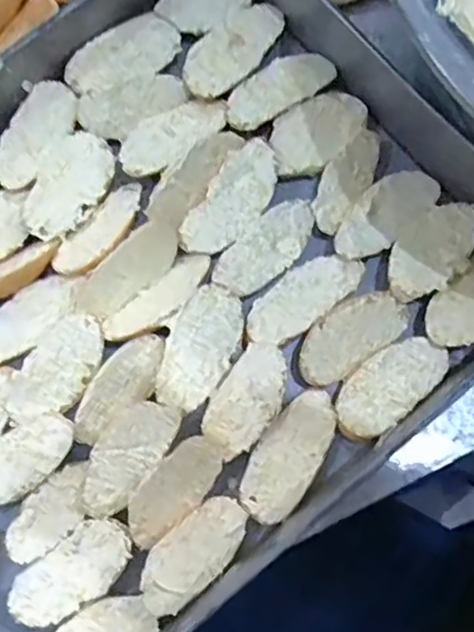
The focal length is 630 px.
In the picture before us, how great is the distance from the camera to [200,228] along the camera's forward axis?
444 mm

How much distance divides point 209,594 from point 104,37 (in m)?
0.40

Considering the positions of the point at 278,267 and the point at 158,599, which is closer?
the point at 158,599

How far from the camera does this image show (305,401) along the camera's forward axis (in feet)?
1.38

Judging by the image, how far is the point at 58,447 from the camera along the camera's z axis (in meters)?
0.41

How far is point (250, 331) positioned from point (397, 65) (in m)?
0.20

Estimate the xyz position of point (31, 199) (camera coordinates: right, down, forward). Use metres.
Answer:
(-0.142, -0.080, 0.437)

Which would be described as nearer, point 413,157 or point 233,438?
point 233,438

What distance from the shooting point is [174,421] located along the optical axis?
1.340 feet

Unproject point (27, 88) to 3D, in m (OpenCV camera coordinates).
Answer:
(-0.150, -0.162, 0.454)

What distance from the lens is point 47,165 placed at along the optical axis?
1.464 feet

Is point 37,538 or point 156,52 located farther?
point 156,52

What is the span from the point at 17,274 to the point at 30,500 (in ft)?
0.49

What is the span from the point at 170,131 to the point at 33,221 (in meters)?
0.12

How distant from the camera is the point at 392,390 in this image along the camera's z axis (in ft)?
1.39

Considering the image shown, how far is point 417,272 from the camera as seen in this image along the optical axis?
43.4 centimetres

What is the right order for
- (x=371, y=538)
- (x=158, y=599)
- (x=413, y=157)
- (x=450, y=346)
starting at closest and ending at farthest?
(x=158, y=599) → (x=450, y=346) → (x=413, y=157) → (x=371, y=538)

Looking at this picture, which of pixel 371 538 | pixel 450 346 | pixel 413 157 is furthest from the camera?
pixel 371 538

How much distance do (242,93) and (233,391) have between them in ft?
0.71

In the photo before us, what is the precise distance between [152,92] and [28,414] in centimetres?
24.5

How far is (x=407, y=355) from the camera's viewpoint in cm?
42.7

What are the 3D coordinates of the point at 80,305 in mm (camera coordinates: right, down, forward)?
(-107, -7, 430)

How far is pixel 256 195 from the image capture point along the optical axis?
45.0cm
